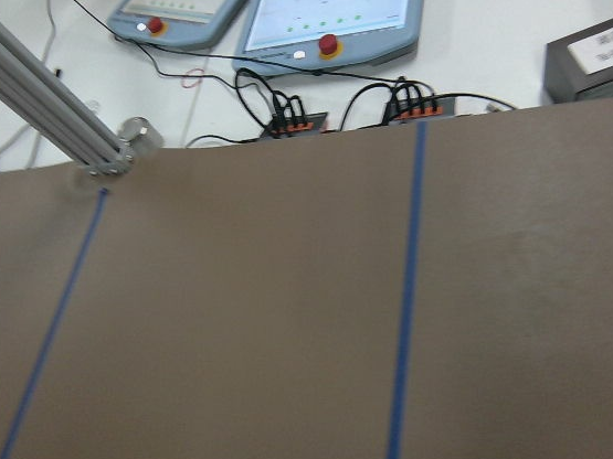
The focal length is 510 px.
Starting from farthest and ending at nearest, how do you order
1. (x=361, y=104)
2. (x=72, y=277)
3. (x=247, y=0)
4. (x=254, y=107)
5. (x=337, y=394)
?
(x=247, y=0)
(x=254, y=107)
(x=361, y=104)
(x=72, y=277)
(x=337, y=394)

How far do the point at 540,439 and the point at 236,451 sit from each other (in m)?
0.261

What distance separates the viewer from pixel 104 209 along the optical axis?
0.684 meters

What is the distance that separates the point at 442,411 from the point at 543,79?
409 mm

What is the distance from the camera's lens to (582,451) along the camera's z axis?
0.368m

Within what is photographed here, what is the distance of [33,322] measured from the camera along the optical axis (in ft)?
2.154

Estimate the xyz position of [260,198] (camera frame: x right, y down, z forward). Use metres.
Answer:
(-0.055, -0.037, 0.601)

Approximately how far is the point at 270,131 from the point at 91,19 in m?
0.635

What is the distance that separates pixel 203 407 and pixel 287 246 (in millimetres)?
185

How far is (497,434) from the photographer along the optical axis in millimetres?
394

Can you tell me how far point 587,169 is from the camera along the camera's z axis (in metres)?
0.456

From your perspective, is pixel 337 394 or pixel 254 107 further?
pixel 254 107

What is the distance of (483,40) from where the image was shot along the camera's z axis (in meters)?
0.692

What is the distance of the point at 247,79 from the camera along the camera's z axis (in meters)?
0.813

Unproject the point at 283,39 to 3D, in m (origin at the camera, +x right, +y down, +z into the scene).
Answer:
(-0.037, -0.301, 0.801)

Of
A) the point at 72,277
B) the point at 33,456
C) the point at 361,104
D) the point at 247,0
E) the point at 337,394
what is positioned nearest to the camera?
the point at 337,394

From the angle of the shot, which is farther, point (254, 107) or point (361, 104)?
point (254, 107)

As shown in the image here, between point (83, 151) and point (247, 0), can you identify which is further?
point (247, 0)

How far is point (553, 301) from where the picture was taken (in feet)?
1.376

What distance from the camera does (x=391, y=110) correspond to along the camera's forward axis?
0.638 metres

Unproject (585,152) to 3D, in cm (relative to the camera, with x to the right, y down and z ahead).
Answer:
(25.3, -7.0, 46.3)

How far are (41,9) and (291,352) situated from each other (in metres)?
1.126

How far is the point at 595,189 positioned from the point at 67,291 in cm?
60.2
